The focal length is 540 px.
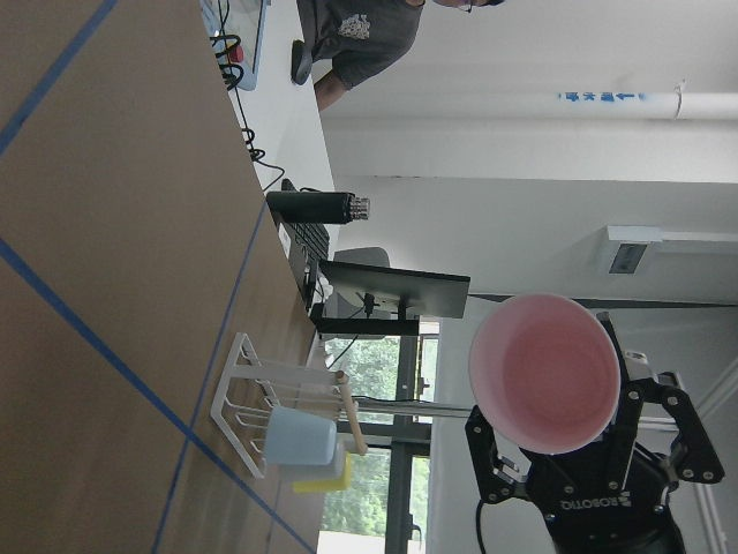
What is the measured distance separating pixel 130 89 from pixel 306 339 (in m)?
0.727

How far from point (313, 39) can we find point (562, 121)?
142.4 centimetres

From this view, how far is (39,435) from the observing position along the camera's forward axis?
16.45 inches

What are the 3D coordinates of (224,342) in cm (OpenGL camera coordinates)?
(-20.4, -8.7, -75.2)

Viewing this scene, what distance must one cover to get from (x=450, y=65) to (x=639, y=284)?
156.0cm

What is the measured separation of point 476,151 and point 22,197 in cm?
232.3

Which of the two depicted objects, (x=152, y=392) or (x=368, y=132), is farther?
(x=368, y=132)

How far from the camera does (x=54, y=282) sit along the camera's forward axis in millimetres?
429

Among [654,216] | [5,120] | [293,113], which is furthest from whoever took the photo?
[654,216]

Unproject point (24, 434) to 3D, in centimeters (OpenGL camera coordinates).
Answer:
(-26.1, -11.7, -40.3)

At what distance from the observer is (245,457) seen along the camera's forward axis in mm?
823

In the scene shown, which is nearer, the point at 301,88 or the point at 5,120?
the point at 5,120

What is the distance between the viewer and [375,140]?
263.2cm

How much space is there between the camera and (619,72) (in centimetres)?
267.4

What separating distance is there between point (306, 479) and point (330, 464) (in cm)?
4.6

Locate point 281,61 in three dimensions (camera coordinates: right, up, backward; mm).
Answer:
(-203, 505, -1240)

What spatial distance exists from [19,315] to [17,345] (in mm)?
22

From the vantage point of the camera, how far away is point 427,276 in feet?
3.587

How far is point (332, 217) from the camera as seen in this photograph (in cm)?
116.5

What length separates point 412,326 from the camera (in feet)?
4.365

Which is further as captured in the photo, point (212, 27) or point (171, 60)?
point (212, 27)

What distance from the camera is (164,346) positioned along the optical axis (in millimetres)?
596

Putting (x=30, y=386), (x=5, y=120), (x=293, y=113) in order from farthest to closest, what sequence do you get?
(x=293, y=113), (x=30, y=386), (x=5, y=120)
